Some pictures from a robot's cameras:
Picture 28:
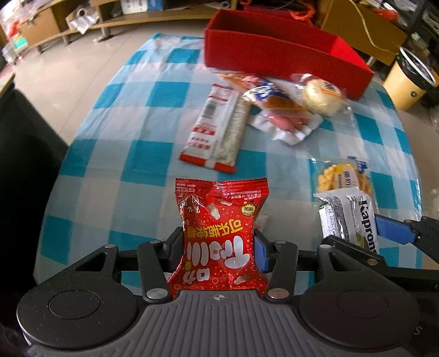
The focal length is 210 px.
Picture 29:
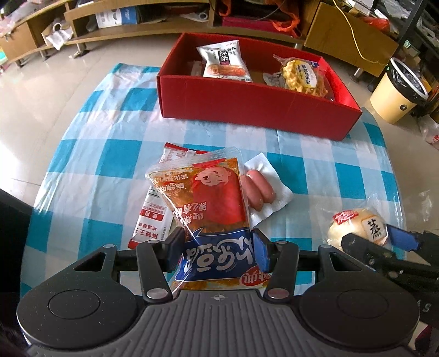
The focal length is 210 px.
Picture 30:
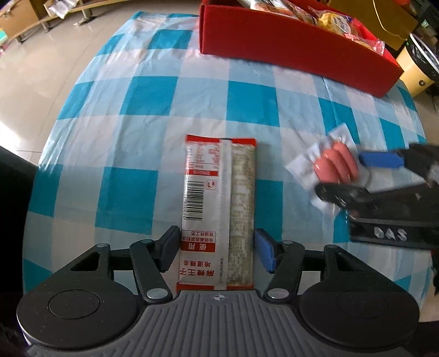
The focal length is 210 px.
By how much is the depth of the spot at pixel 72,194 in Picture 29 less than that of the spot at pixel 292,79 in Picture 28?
2.7 in.
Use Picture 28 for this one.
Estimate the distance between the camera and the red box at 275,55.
About 10.0 in.
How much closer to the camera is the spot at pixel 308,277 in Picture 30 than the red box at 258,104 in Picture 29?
3.5 in.
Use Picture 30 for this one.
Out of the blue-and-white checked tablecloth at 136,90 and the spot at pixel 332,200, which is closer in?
The spot at pixel 332,200.
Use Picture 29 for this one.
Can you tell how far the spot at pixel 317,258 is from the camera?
About 3.4 in.
